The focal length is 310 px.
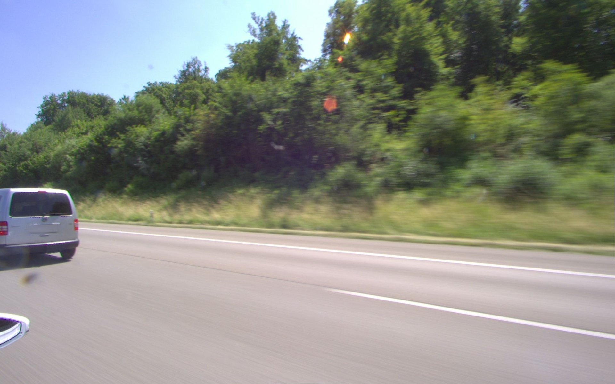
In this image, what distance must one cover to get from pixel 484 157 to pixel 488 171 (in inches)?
91.8

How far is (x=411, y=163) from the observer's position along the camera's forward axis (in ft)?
61.4

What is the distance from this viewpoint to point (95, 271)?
6853mm

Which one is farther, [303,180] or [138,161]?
[138,161]

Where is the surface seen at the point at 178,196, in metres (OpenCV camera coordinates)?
(-11.32, -0.10, 27.61)

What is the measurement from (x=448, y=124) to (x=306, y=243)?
1190cm

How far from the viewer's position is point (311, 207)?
748 inches

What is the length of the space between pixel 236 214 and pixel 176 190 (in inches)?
502

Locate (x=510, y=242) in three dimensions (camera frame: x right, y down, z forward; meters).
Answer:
(7.12, 1.50, 11.07)

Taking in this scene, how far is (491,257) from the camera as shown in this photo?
8668 millimetres

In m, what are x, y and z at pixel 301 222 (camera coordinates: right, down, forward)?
(-0.35, 1.33, 17.30)

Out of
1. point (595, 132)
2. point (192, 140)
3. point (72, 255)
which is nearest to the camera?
point (72, 255)

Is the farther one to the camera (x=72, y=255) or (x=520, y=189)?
(x=520, y=189)

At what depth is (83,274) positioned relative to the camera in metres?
6.53

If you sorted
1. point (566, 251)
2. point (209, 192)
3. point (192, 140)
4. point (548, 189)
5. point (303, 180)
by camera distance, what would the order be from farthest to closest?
point (192, 140) → point (209, 192) → point (303, 180) → point (548, 189) → point (566, 251)

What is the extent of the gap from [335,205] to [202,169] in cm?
1857

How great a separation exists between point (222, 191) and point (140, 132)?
19149 millimetres

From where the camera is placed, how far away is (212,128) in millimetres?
29052

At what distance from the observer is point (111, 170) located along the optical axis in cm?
4009

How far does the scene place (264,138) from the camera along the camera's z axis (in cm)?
2767

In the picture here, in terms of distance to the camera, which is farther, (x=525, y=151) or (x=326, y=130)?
(x=326, y=130)

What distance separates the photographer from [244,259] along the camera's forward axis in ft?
26.9

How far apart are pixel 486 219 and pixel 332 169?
12.2 metres
